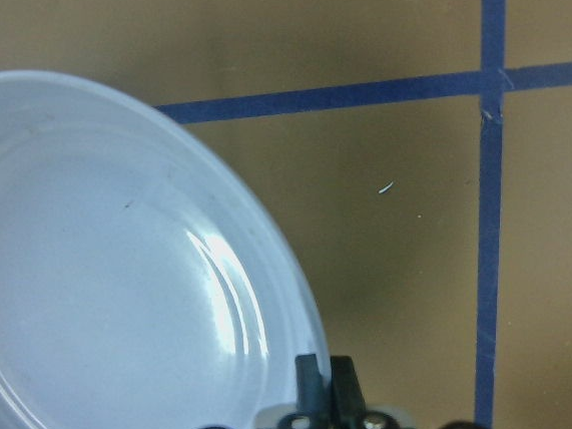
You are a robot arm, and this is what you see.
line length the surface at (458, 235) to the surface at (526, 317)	57 millimetres.
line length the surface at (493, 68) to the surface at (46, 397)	234 millimetres.
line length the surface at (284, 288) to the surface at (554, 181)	142 millimetres.
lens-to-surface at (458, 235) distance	226 millimetres.
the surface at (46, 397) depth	190 millimetres.
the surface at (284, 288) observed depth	155 millimetres.
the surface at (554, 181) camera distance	213 millimetres.
